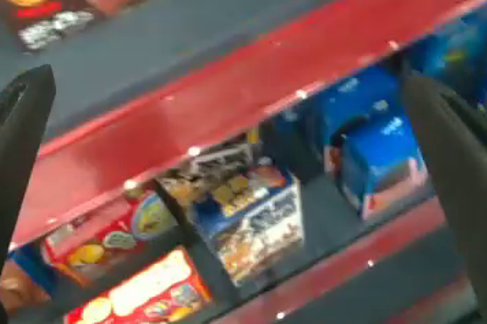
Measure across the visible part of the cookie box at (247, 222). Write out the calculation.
Actual size ≈ 11.0 cm
Endpoints: (209, 248), (299, 187)
Size in the image = √((299 - 209)² + (248 - 187)²) = 109 px
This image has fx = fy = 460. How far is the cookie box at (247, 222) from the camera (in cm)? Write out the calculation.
Distance = focal length · actual size / size in the image = 460 · 11.0 / 109 = 46.4 cm
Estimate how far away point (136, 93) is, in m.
0.225
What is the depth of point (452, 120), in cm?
10.1
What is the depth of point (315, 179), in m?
0.619
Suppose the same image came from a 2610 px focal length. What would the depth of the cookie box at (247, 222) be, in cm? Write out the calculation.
Distance = focal length · actual size / size in the image = 2610 · 11.0 / 109 = 263.4 cm
